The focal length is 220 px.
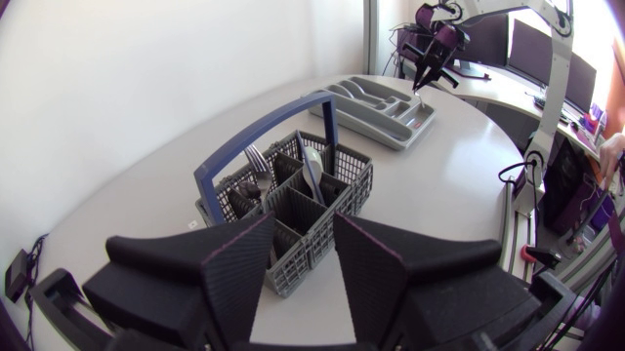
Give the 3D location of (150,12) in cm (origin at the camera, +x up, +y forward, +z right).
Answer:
(42.8, 41.9, -44.3)

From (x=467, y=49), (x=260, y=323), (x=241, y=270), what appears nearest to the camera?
(x=241, y=270)

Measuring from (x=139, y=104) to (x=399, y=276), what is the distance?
2.401 feet

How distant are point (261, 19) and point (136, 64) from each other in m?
0.486

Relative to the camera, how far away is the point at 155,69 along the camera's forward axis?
520mm

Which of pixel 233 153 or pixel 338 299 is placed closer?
pixel 233 153

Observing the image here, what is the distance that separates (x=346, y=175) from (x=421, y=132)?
0.304 meters

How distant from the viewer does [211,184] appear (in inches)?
7.24

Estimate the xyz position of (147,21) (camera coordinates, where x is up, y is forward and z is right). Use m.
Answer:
(0.399, 0.429, -0.451)

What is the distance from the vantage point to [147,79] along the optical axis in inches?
20.19

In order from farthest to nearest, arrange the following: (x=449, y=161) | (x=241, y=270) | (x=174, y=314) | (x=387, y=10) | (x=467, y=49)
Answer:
(x=387, y=10), (x=467, y=49), (x=449, y=161), (x=241, y=270), (x=174, y=314)

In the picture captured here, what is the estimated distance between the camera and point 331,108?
300 mm

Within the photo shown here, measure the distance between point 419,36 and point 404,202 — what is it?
3.940ft

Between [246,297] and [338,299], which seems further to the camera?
[338,299]

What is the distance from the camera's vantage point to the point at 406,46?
17.72 inches

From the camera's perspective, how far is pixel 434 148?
0.509 meters

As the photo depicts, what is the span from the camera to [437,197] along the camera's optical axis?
387 mm

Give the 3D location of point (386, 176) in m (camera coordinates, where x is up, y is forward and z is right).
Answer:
(-0.038, 0.449, 0.177)

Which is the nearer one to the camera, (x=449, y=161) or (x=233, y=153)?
(x=233, y=153)

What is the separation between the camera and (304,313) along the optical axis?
0.826ft

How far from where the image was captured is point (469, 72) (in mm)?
1070

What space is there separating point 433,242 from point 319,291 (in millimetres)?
280

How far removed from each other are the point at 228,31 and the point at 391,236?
31.52 inches
